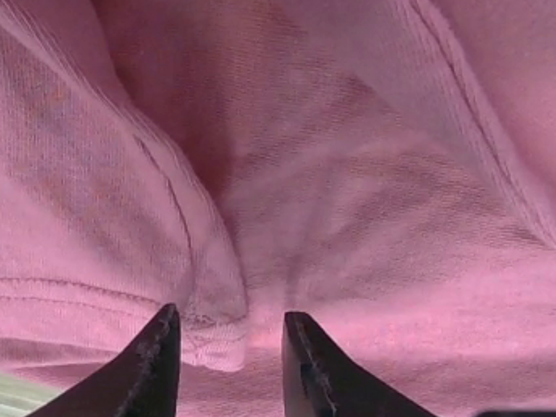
Which one is less deep in the scene, the spot at pixel [152, 314] or the spot at pixel [117, 73]? Return JSON. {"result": "spot at pixel [117, 73]"}
Give me the depth of the spot at pixel [282, 67]. Use cm. Return JSON. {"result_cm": 12.0}
Tell me the distance between the camera and the spot at pixel [84, 84]. Use cm. Return JSON. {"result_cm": 11.2}
Tell me how far into the scene the spot at pixel [390, 89] sits, measured from the camera. Use cm. Return JSON. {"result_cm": 11.2}
